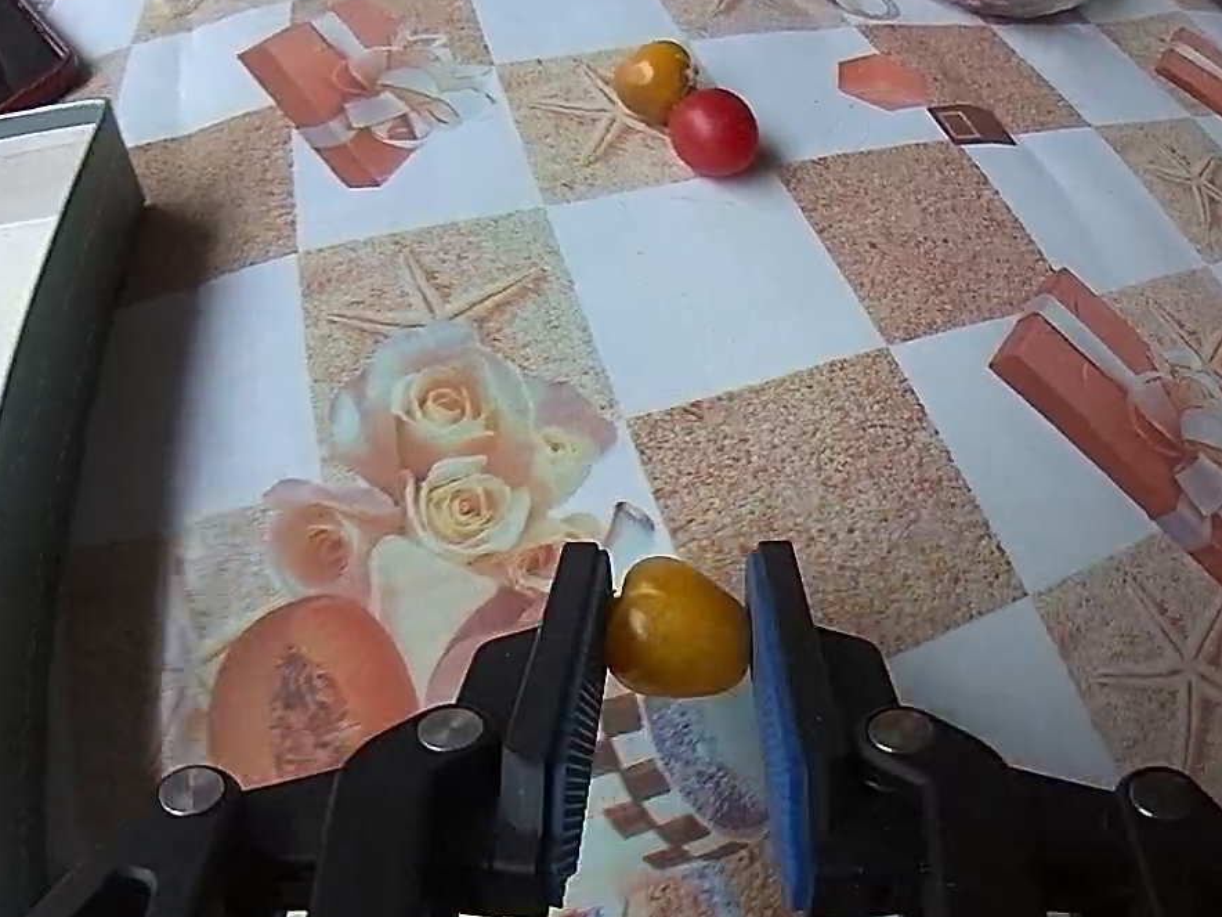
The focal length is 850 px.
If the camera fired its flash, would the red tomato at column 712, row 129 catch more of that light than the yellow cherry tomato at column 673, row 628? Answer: No.
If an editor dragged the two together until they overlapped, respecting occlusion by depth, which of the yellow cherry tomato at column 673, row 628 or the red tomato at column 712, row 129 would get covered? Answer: The red tomato.
